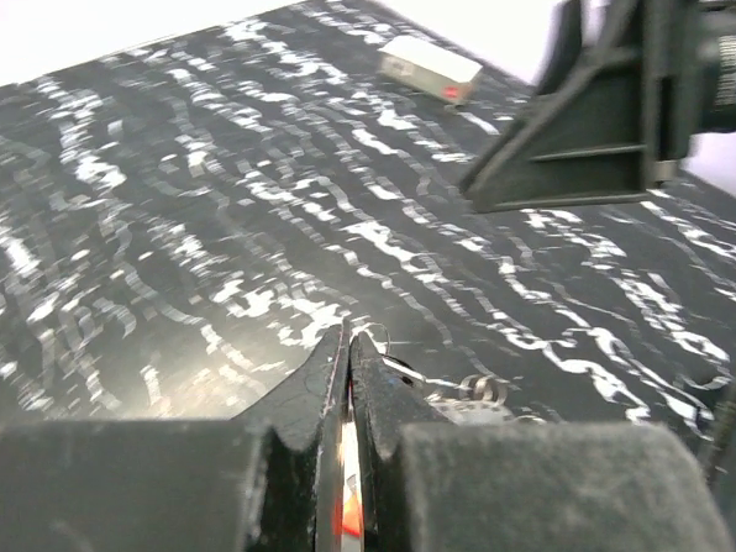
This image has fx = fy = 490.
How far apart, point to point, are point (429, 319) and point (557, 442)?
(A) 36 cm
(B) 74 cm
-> (A)
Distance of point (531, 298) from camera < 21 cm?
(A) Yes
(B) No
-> (B)
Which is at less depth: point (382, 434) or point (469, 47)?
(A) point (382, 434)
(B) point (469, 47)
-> (A)
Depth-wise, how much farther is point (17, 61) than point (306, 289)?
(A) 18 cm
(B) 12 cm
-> (B)
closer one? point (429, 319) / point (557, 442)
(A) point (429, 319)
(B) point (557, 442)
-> (B)
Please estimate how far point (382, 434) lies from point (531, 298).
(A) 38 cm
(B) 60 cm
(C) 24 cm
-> (A)
